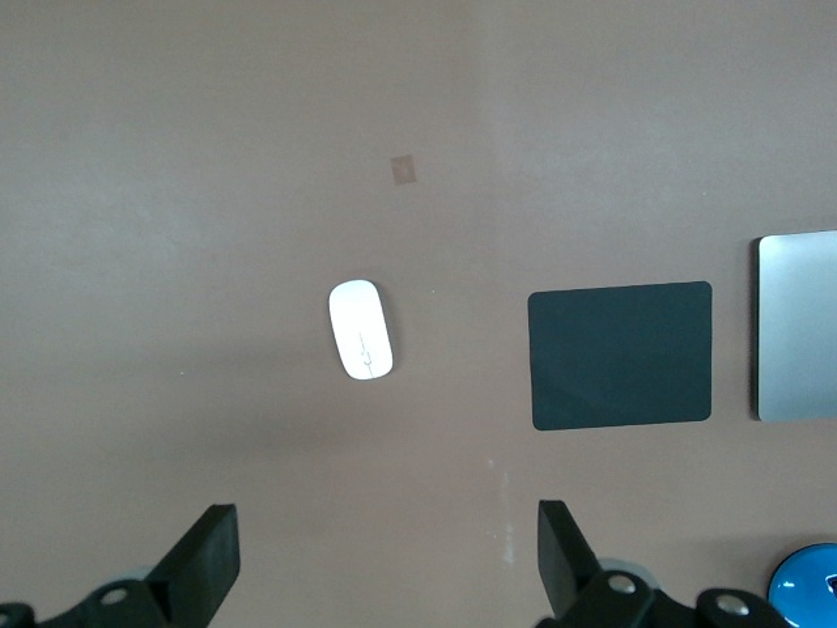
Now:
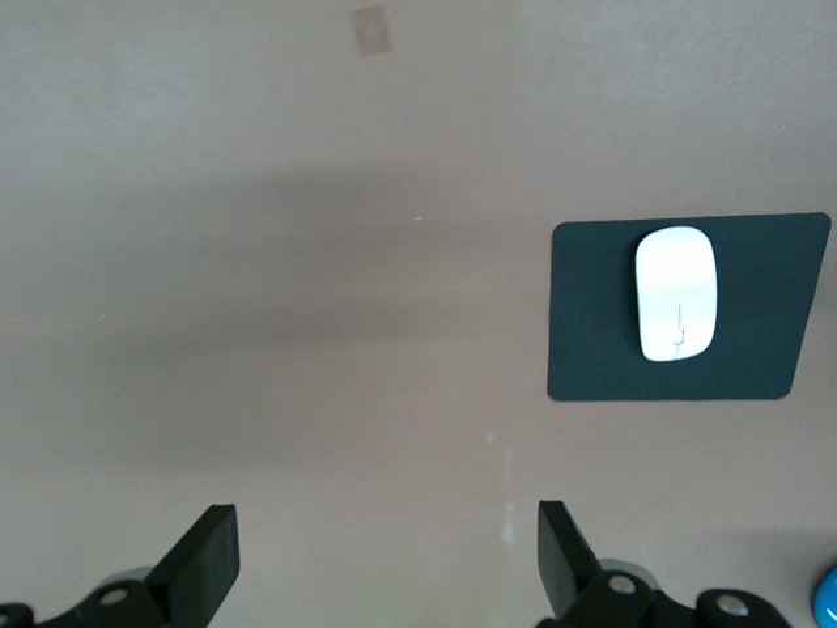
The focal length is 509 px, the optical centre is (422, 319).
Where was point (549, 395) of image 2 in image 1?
[535, 426]
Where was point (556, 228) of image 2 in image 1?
[530, 296]
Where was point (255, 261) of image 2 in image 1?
[311, 325]
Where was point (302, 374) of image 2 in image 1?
[341, 416]
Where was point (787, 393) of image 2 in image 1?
[709, 414]
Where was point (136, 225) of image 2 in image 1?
[223, 301]
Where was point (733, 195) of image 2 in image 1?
[645, 270]
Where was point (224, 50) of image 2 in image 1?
[303, 182]
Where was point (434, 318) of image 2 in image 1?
[445, 366]
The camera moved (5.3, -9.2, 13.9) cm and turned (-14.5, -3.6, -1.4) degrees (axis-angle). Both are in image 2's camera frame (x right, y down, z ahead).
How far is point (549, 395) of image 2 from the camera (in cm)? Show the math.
In image 1: (535, 426)
Lens distortion: small
With the camera's turn undone = (535, 426) rotated by (14.5, 3.6, 1.4) degrees = (565, 299)
Disparity in y = 299 − 395 = -96 px
Pixels from centre = 299 − 319 = -20 px
Depth = (focal length × move down − pixels from centre × move ahead) / disparity = (509 × (-9.2) − (-20) × 13.9) / (-96) = (-4682.8 − (-278)) / (-96) = -4404.8 / (-96) = 45.9 cm
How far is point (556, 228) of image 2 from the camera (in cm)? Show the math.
In image 1: (530, 296)
Lens distortion: small
With the camera's turn undone = (530, 296) rotated by (14.5, 3.6, 1.4) degrees = (572, 164)
Disparity in y = 164 − 228 = -64 px
Pixels from centre = 164 − 319 = -155 px
Depth = (focal length × move down − pixels from centre × move ahead) / disparity = (509 × (-9.2) − (-155) × 13.9) / (-64) = (-4682.8 − (-2154.5)) / (-64) = -2528.3 / (-64) = 39.5 cm
